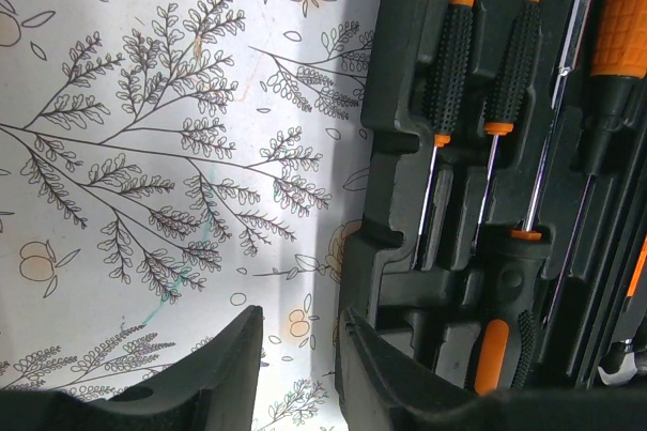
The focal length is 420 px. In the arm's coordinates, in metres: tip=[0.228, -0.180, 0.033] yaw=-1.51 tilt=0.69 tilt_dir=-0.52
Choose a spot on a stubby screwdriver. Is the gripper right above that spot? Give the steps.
Stubby screwdriver: at (443, 93)
Going straight down, the gripper lands at: (275, 290)
Gap right in the image: about 0.053 m
Gap up in the image: about 0.075 m
Image right, in the arm's axes = (cos(yaw), sin(yaw)) = (cos(-1.51), sin(-1.51)) = (0.061, -0.998)
Image up, in the arm's axes = (-sin(yaw), cos(yaw)) = (0.998, 0.061)
Move = gap right * image right + gap up * image up = 0.053 * (0.061, -0.998) + 0.075 * (0.998, 0.061) = (0.078, -0.048) m
New position = tip + move = (0.228, -0.180) + (0.078, -0.048) = (0.306, -0.228) m
Length of the move = sqrt(0.078^2 + (-0.048)^2) = 0.092 m
Lined up (within 0.02 m)? 0.092 >= 0.02, so no
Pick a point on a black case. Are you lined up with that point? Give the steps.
Black case: at (421, 309)
Going straight down, the gripper lands at: (275, 290)
Gap right in the image: about 0.065 m
Gap up in the image: about -0.015 m
Image right, in the arm's axes = (cos(yaw), sin(yaw)) = (cos(-1.51), sin(-1.51)) = (0.061, -0.998)
Image up, in the arm's axes = (-sin(yaw), cos(yaw)) = (0.998, 0.061)
Move = gap right * image right + gap up * image up = 0.065 * (0.061, -0.998) + (-0.015) * (0.998, 0.061) = (-0.011, -0.066) m
New position = tip + move = (0.228, -0.180) + (-0.011, -0.066) = (0.217, -0.246) m
Length of the move = sqrt((-0.011)^2 + (-0.066)^2) = 0.067 m
Lined up (within 0.02 m)? 0.067 >= 0.02, so no
